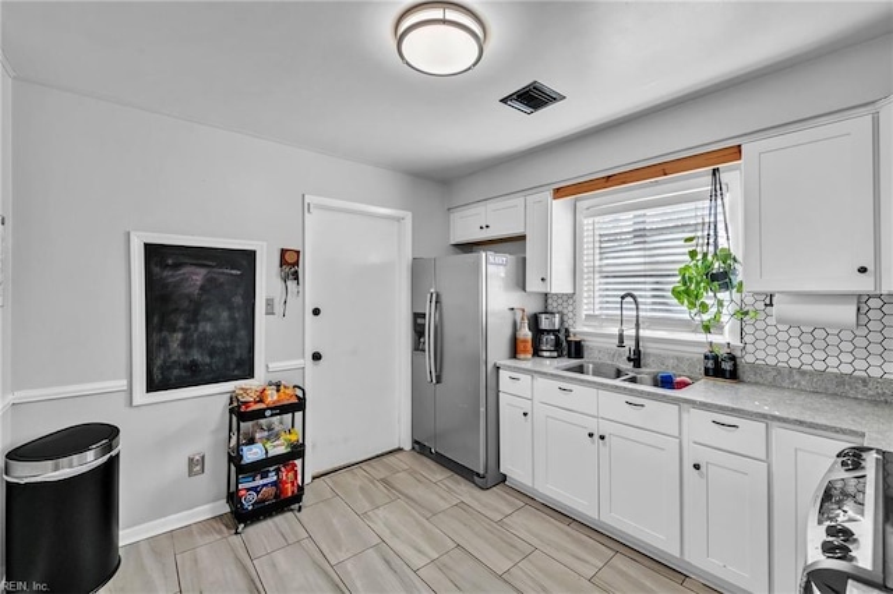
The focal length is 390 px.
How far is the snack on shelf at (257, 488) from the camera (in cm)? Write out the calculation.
Opposite edges: (275, 467), (240, 509)
True size ≈ 33.9 cm
Size in the image = √((275 - 240)² + (509 - 467)²) = 55 px
Depth = focal length · true size / size in the image = 390 · 33.9 / 55 = 240.4 cm
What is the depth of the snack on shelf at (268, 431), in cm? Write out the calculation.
Opposite edges: (253, 428), (284, 428)
True size ≈ 20.7 cm
Size in the image = 284 - 253 = 31 px
Depth = focal length · true size / size in the image = 390 · 20.7 / 31 = 260.4 cm
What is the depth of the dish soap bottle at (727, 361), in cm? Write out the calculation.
Opposite edges: (728, 343), (728, 380)
True size ≈ 21.5 cm
Size in the image = 380 - 343 = 37 px
Depth = focal length · true size / size in the image = 390 · 21.5 / 37 = 226.6 cm
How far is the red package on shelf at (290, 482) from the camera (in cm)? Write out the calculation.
Opposite edges: (287, 462), (289, 497)
True size ≈ 22.9 cm
Size in the image = √((289 - 287)² + (497 - 462)²) = 35 px
Depth = focal length · true size / size in the image = 390 · 22.9 / 35 = 255.2 cm
